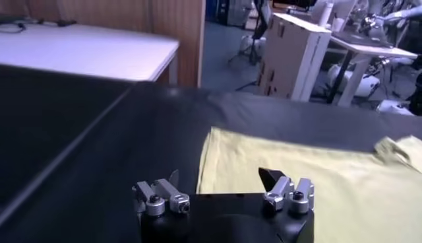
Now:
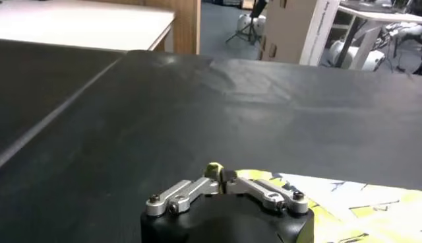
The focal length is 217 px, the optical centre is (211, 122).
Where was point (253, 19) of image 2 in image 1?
[255, 41]
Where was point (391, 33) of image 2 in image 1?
[383, 62]
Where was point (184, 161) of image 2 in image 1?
[180, 188]
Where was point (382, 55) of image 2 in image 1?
[377, 80]
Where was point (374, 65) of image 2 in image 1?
[370, 89]
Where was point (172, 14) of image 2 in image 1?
[176, 43]
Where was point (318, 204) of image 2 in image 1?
hidden
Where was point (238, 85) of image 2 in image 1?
[231, 119]
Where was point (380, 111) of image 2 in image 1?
[352, 147]
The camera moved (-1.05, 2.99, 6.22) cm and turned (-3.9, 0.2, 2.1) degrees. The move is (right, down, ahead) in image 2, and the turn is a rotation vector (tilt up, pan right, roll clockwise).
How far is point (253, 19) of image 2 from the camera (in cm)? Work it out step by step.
Match in image 1: (255, 41)
Lens distortion: small
Without the rotation = (255, 41) rotated by (3.9, -0.2, -2.1) degrees = (252, 22)
Disparity in y = 22 - 19 = 3 px, too small to triangulate
Depth ≈ 333.2 cm
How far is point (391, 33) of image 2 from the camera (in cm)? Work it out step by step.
Match in image 1: (383, 62)
Lens distortion: small
Without the rotation = (383, 62) rotated by (3.9, -0.2, -2.1) degrees = (383, 40)
Disparity in x = 383 - 391 = -8 px, too small to triangulate
Depth ≈ 176.5 cm
